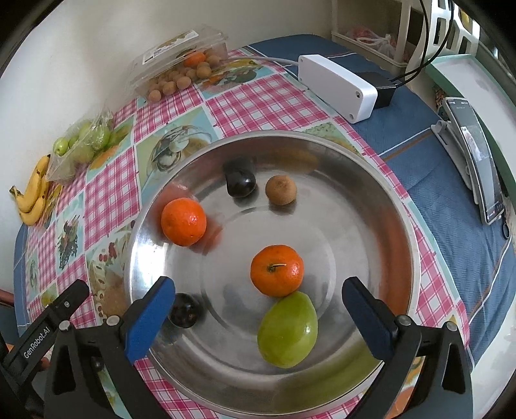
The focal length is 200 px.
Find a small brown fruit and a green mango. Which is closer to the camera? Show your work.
Small brown fruit: at (280, 190), depth ≈ 15.6 cm
Green mango: at (288, 328), depth ≈ 10.6 cm
Depths: 10.6 < 15.6
Answer: green mango
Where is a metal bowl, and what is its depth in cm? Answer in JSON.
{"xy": [381, 180], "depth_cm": 12.7}
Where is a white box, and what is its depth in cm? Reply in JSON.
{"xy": [337, 86], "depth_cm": 17.1}
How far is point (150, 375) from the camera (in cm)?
13.2
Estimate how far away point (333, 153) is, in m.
0.145
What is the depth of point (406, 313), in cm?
9.3
